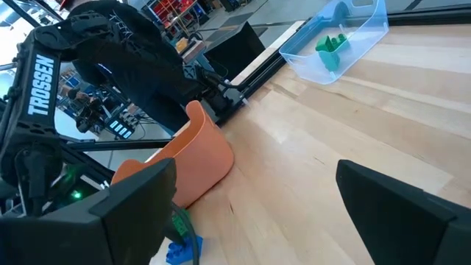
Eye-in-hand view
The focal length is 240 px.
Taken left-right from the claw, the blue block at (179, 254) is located 10.3 cm left.
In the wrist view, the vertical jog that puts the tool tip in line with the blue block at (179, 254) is 27.8 cm down.
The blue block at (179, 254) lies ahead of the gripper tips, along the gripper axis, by 20.2 cm.
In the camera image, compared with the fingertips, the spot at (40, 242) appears lower.
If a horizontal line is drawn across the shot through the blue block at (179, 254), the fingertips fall above it.
